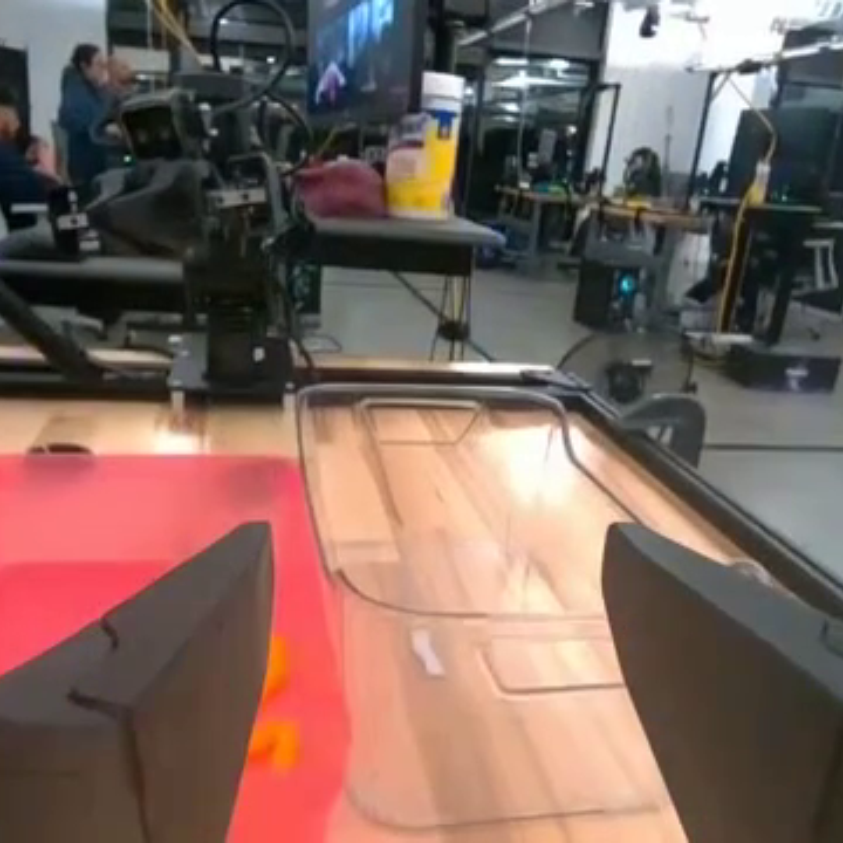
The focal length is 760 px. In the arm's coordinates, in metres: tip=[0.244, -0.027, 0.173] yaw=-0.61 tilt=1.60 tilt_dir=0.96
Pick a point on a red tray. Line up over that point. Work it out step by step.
Red tray: pixel (48, 535)
Spot straight below the gripper: below the image
Error right in the image ≈ -0.187 m
Error up in the image ≈ 0.302 m
Image right, in the arm's axes = (cos(yaw), sin(yaw)) = (cos(-0.61), sin(-0.61)) = (0.820, -0.573)
Image up, in the arm's axes = (-sin(yaw), cos(yaw)) = (0.573, 0.820)
Move = error right × image right + error up × image up = -0.187 × (0.820, -0.573) + 0.302 × (0.573, 0.820) = (0.020, 0.355) m
New position = tip + move = (0.244, -0.027) + (0.020, 0.355) = (0.264, 0.328) m
Length of the move = √(0.020² + 0.355²) = 0.356 m
Lined up already (within 0.02 m)? 0.356 ≥ 0.02, so no
